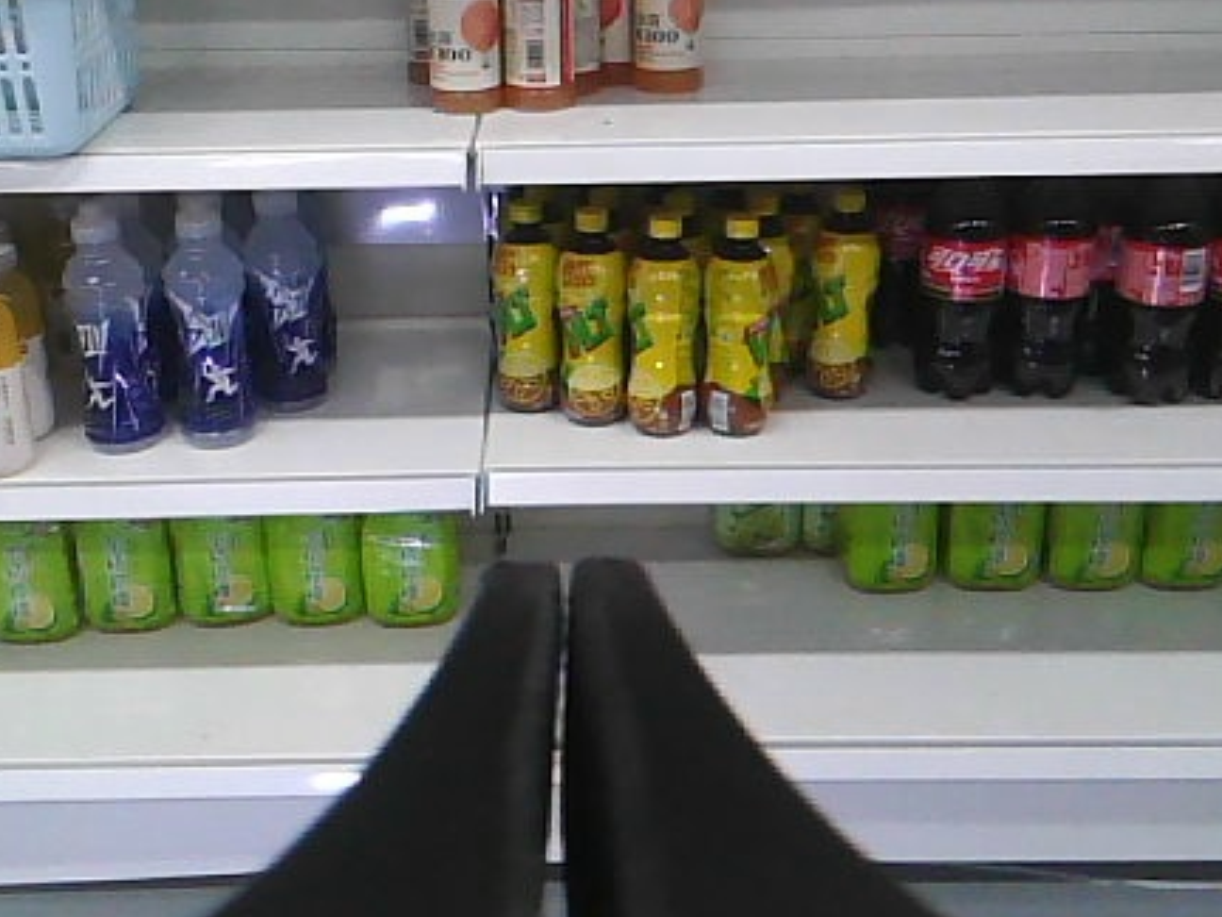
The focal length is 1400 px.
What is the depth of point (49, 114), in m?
1.09
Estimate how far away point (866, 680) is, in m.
1.35
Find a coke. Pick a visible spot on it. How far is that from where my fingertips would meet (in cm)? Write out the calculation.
Where the fingertips would meet: pixel (564, 662), depth ~ 12.0 cm
Coke: pixel (968, 227), depth ~ 130.1 cm
Forward = object depth - fingertip depth = 130.1 - 12.0 = 118.1 cm
Right of the fingertips ~ 37.7 cm
Down from the fingertips ~ -11.1 cm
Straight-line distance = sqrt(forward**2 + right**2 + down**2) = sqrt(118.1**2 + 37.7**2 + (-11.1)**2) = 124.5 cm
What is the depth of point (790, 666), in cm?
137.8
